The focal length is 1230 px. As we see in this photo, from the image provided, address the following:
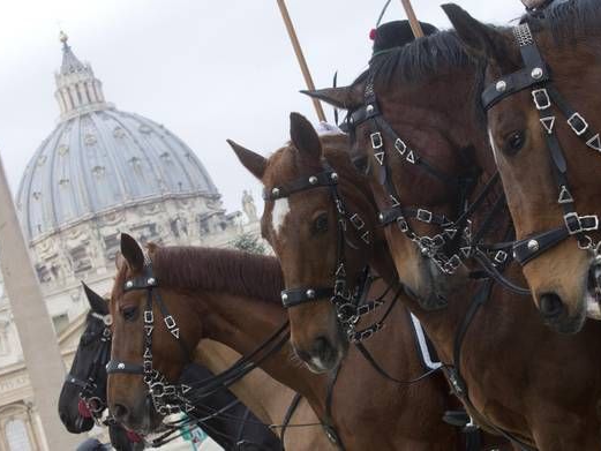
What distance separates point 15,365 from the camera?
223ft

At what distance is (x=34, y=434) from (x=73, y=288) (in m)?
8.98

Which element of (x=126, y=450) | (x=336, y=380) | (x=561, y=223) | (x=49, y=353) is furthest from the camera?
(x=49, y=353)

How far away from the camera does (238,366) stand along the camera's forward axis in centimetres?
607

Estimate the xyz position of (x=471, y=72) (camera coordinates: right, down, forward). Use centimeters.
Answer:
(62, -55, 444)

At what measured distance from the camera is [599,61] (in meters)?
3.40

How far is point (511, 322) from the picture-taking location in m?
4.57

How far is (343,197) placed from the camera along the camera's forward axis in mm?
5102

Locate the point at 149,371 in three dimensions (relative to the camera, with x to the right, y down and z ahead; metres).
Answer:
(-0.75, 0.73, 6.11)

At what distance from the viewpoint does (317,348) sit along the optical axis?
4774 mm

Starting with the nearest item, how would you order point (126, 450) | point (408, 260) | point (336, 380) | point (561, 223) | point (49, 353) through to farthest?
point (561, 223) < point (408, 260) < point (336, 380) < point (126, 450) < point (49, 353)

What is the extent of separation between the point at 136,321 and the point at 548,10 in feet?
10.5

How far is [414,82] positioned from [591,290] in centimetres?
144

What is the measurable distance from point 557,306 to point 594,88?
61 cm

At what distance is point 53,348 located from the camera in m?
23.6

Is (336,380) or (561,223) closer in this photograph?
(561,223)

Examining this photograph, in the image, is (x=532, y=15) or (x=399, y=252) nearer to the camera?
(x=532, y=15)

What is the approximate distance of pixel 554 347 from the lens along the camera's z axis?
444 centimetres

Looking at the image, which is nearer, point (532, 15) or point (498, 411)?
point (532, 15)

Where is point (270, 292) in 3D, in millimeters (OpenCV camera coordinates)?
(-145, 324, 5953)

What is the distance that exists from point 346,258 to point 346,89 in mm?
729

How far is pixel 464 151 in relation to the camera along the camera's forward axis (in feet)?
14.7

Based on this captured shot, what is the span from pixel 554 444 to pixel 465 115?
121cm
